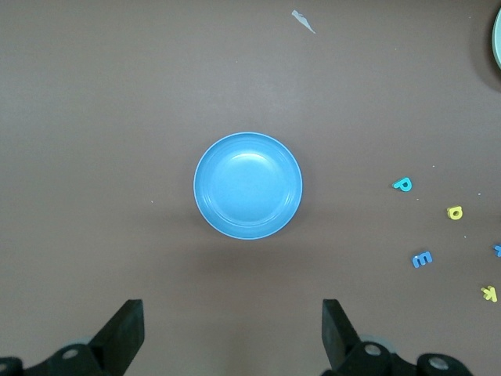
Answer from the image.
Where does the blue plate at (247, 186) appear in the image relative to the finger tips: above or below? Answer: Above
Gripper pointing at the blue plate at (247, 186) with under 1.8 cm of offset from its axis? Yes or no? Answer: No
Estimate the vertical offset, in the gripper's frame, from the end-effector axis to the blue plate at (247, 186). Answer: Up: 3.6 cm
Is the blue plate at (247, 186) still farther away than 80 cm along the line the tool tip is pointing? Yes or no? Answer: No
